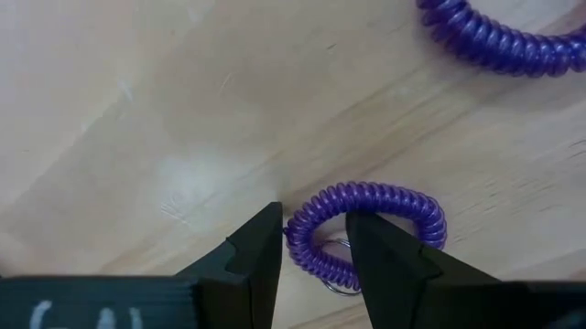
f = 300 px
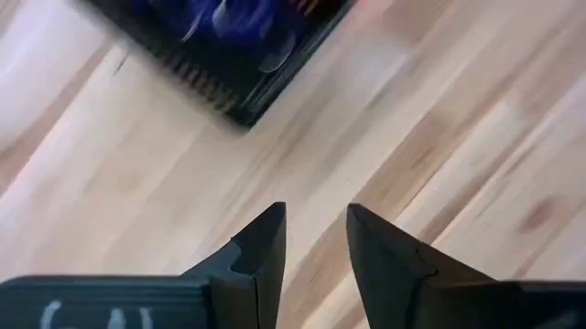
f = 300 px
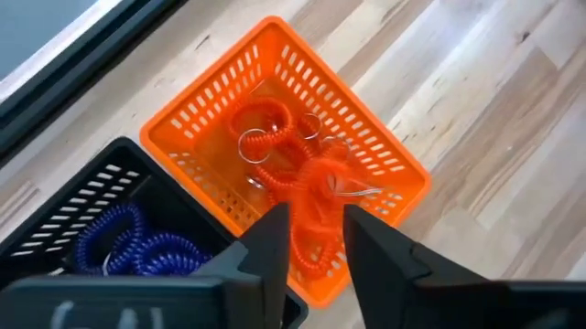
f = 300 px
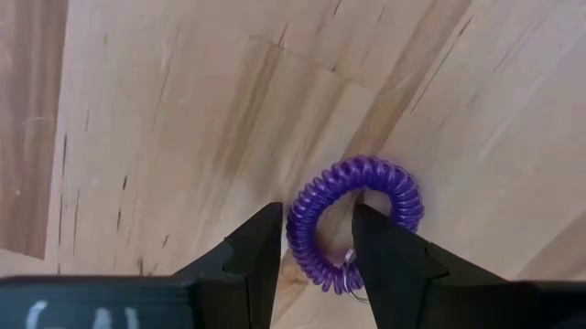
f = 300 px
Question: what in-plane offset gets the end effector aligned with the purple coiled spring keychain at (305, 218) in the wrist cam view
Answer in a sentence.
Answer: Adjust 0.7 cm to the left and 0.7 cm up.

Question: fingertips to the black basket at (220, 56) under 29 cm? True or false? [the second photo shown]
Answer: true

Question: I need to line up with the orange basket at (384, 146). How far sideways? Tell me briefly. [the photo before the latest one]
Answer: 4.9 cm to the right, more or less.

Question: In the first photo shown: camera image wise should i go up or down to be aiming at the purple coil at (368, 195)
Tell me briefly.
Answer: Up, in the image.

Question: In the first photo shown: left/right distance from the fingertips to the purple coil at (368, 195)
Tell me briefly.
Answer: 1.2 cm to the right or so.

